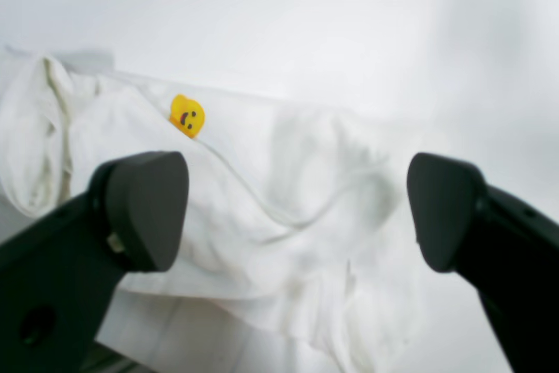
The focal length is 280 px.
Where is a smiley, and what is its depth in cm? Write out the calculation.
Location: (187, 112)
Endpoints: (177, 128), (196, 101)
Apparent span = √((196 − 177)² + (128 − 101)²) = 33 px
True span ≈ 2.7 cm
Depth = focal length × true span / apparent span = 280 × 2.7 / 33 = 22.9 cm
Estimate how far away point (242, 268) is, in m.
0.215
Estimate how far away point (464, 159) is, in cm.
17.6
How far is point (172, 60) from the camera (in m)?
0.242
